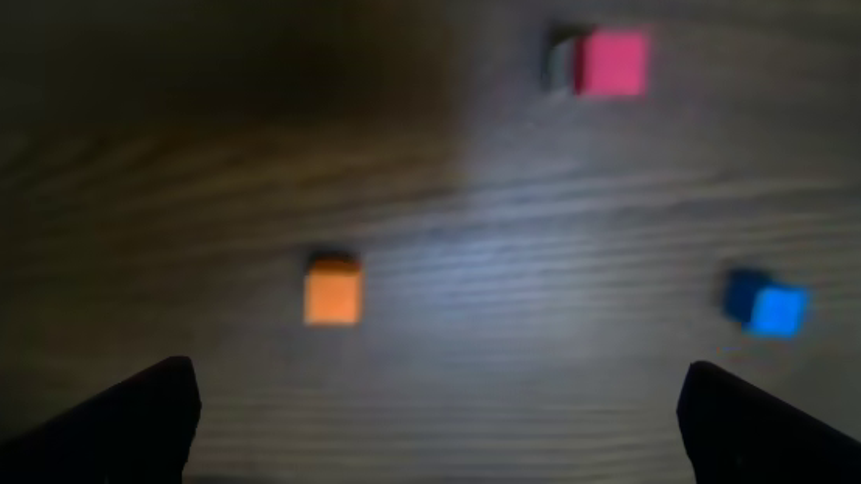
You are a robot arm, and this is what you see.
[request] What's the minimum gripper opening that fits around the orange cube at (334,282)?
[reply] about 1.1 in
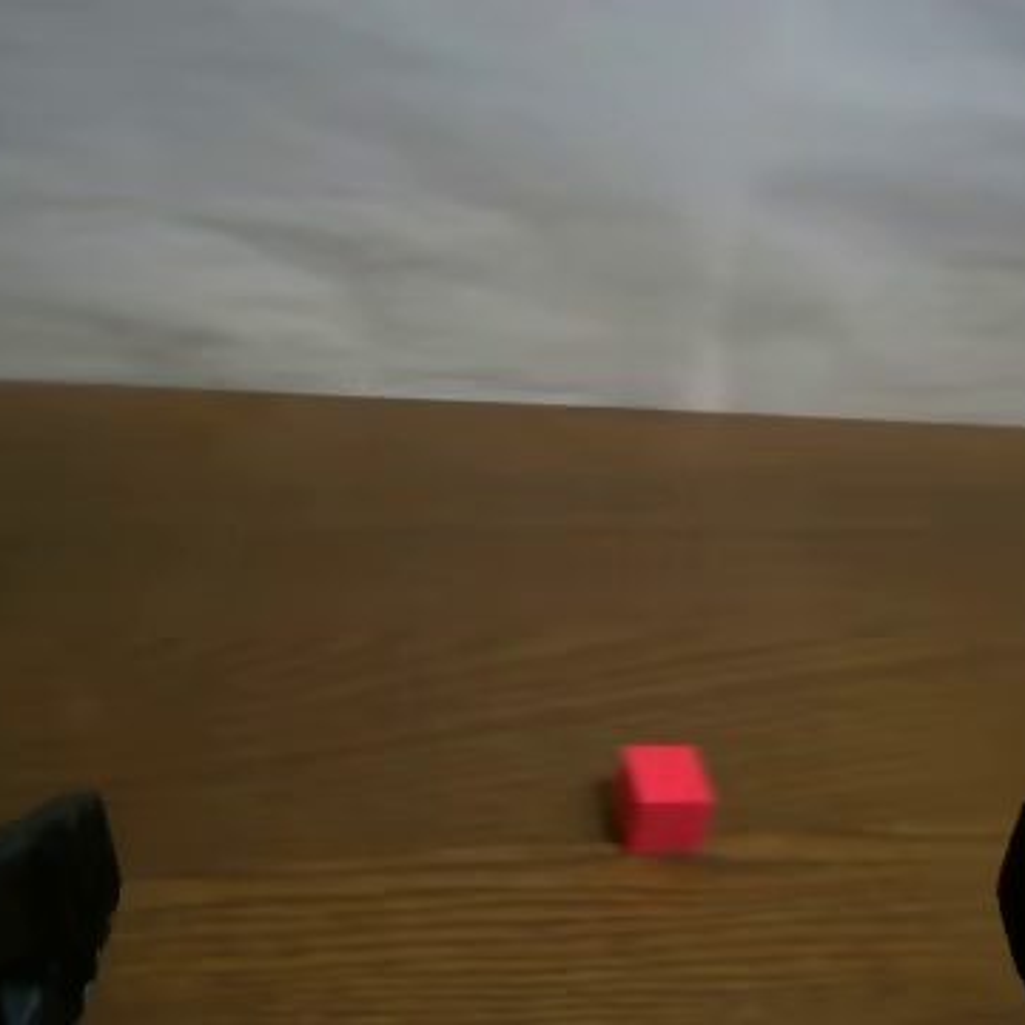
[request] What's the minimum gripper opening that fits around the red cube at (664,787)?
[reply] about 1.2 in
